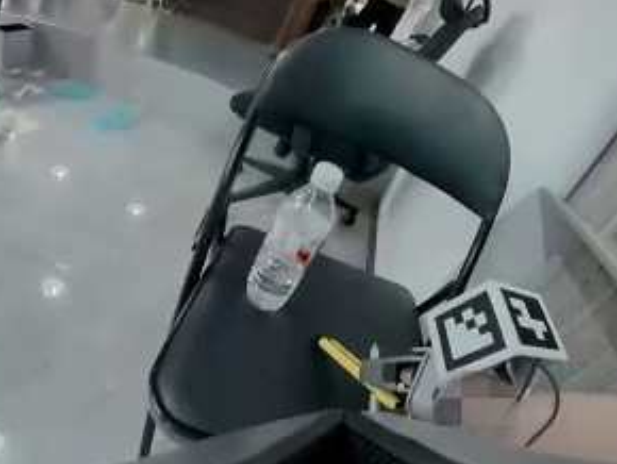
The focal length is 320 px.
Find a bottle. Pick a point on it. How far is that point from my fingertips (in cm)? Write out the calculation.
Where the fingertips would meet: pixel (365, 410), depth ≈ 11.0 cm
Bottle: pixel (290, 239), depth ≈ 37.0 cm
Forward = object depth - fingertip depth = 37.0 - 11.0 = 26.0 cm
Right of the fingertips ≈ -7.0 cm
Down from the fingertips ≈ -8.1 cm
Distance = √(forward² + right² + down²) = √(26.0² + (-7.0)² + (-8.1)²) = 28.1 cm
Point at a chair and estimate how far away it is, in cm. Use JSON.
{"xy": [235, 360], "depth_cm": 37.7}
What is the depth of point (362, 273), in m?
0.64
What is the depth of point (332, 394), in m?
0.40
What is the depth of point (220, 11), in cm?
281.0
